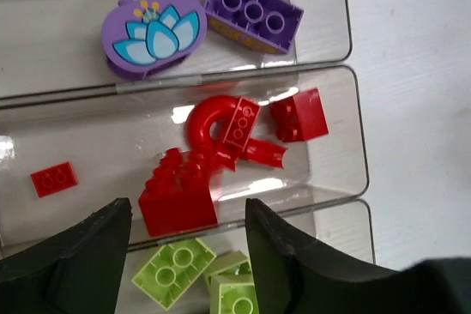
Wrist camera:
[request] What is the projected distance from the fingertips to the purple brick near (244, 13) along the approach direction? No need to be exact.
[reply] Still 13 centimetres.
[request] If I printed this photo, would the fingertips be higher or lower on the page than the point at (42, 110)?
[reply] The fingertips are lower in the photo.
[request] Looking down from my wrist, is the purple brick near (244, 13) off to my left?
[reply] No.
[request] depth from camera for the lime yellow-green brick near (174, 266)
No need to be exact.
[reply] Estimated at 21 centimetres.
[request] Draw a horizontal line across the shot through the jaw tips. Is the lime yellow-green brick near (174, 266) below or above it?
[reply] In the shot, the lime yellow-green brick near (174, 266) is below the jaw tips.
